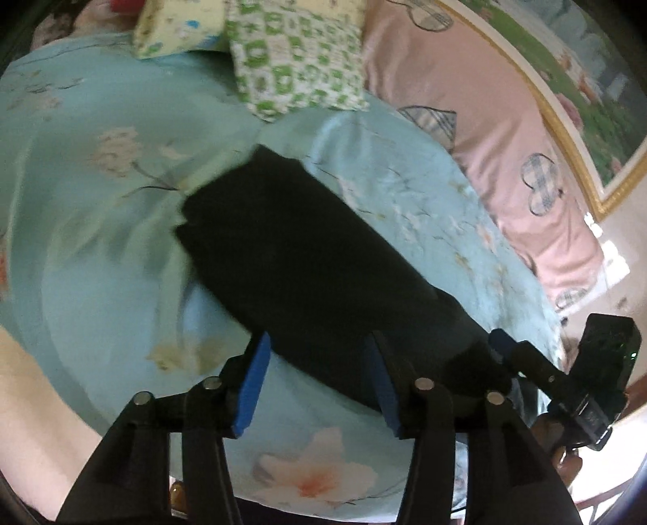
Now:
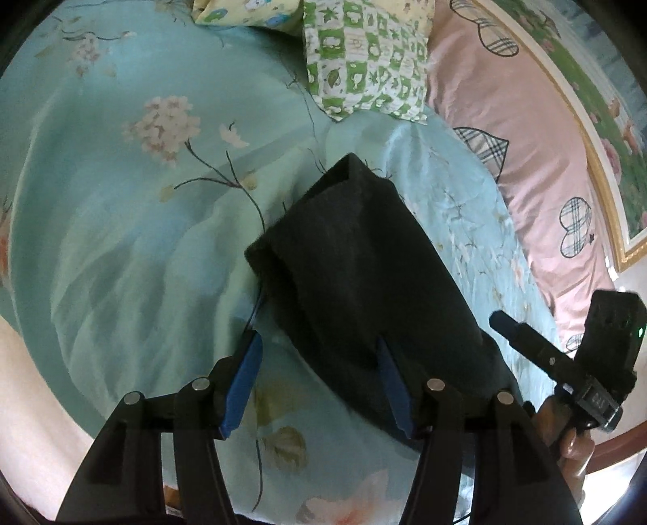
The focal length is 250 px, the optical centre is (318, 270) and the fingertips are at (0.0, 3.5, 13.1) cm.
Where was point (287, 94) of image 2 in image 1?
[222, 107]
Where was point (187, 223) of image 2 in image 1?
[135, 222]
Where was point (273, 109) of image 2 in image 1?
[208, 122]
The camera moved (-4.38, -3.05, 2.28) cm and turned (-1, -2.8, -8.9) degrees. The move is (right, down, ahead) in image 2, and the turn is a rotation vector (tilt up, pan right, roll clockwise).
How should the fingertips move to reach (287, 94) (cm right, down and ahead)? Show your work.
Same point in image 1: (222, 107)
Lens distortion: too large to triangulate
Depth ≈ 23.2 cm
Right of the camera ≈ -3.5 cm
Down from the camera ≈ -20.3 cm
From the fingertips = (right, down, depth) − fingertips = (-3.5, -20.3, 23.2) − (0.0, 3.5, 13.1) = (-3.5, -23.8, 10.1) cm
Between the fingers? no
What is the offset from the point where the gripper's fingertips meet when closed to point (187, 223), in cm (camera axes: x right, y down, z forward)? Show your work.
Same point in image 1: (135, 222)
Lens distortion: too large to triangulate
Depth ≈ 12.3 cm
Right of the camera ≈ -7.3 cm
Down from the camera ≈ -2.6 cm
From the fingertips = (right, down, depth) − fingertips = (-7.3, -2.6, 12.3) − (0.0, 3.5, 13.1) = (-7.3, -6.1, -0.8) cm
Between the fingers? no
